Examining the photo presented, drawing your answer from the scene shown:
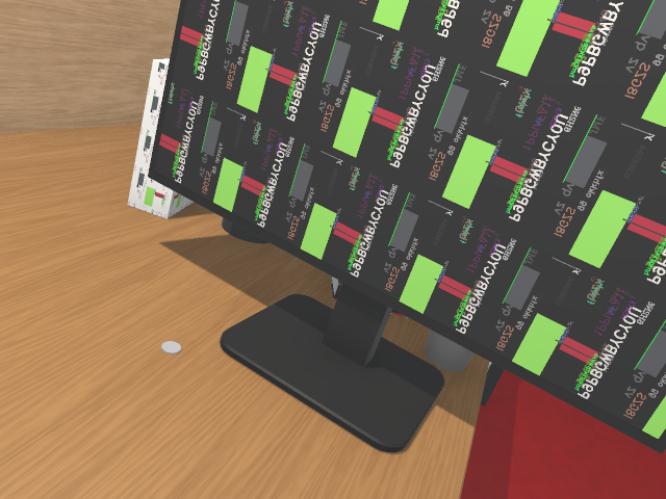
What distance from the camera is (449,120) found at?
0.469 meters

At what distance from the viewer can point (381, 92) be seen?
493 millimetres

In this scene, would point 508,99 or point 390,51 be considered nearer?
point 508,99

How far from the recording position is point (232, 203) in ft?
1.973

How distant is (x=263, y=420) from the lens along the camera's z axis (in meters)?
0.479

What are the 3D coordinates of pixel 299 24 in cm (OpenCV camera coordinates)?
(-3.2, -21.7, 51.7)

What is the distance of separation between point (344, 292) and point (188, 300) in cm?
18.1

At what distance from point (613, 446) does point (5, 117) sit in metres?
2.534

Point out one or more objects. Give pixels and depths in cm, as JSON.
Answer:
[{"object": "monitor", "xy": [498, 189], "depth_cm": 46.2}]

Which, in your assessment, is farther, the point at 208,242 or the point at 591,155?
the point at 208,242

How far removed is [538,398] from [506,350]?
225.2 cm

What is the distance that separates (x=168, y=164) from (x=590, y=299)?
1.554ft

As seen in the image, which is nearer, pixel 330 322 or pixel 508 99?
pixel 508 99

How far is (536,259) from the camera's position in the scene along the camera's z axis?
1.509 ft

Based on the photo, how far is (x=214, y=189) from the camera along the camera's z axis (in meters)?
0.609

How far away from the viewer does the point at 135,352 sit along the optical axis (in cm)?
50.9

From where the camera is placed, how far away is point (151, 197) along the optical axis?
77.6cm

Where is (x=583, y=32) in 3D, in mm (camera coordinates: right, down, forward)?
(195, -169, 406)
